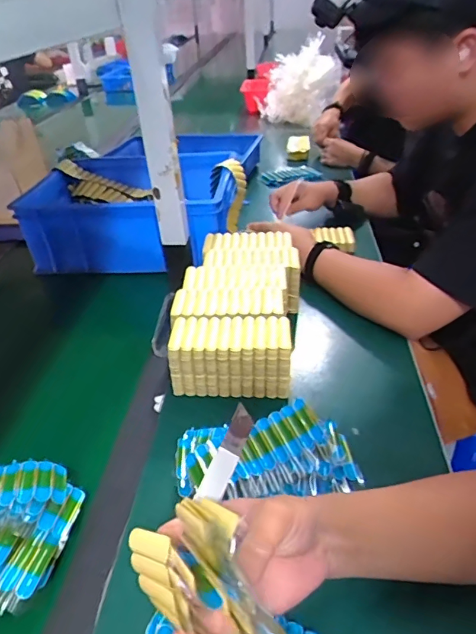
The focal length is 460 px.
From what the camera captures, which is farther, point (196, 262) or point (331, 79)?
point (331, 79)

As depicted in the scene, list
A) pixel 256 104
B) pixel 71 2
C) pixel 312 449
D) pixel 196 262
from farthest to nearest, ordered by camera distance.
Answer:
pixel 256 104, pixel 196 262, pixel 71 2, pixel 312 449

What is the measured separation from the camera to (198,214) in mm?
835

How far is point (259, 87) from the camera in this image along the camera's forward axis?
2072mm

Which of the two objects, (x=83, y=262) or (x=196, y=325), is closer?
(x=196, y=325)

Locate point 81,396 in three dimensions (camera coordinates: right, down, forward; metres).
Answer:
(-0.311, 0.158, 0.921)

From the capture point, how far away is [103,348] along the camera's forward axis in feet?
3.140

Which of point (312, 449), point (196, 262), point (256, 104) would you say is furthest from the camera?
point (256, 104)

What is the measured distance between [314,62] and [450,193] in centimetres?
145.1

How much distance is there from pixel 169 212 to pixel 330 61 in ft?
5.451

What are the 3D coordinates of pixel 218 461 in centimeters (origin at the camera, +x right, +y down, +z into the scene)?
(-1.5, 10.9, 35.0)

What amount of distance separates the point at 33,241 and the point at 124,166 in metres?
0.340

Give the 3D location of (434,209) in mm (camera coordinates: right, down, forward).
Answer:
(402, -219, 946)

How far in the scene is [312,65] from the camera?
6.780 feet

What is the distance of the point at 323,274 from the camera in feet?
2.644

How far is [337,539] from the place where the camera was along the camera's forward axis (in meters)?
0.368

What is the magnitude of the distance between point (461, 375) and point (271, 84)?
63.29 inches

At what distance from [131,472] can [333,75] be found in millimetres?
2047

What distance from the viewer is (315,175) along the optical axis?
1.376 m

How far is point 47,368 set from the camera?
1009mm

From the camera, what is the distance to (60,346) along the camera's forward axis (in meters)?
1.015

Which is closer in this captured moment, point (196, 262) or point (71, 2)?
point (71, 2)

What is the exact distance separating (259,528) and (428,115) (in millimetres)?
821
